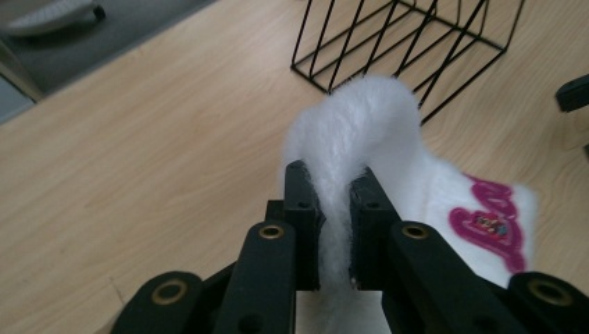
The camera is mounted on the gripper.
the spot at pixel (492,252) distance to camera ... 21.7 centimeters.
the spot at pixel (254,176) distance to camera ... 28.4 centimeters.
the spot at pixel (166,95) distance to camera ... 35.2 centimeters.
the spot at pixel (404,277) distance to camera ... 6.2 centimeters.
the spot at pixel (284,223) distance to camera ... 7.5 centimeters.
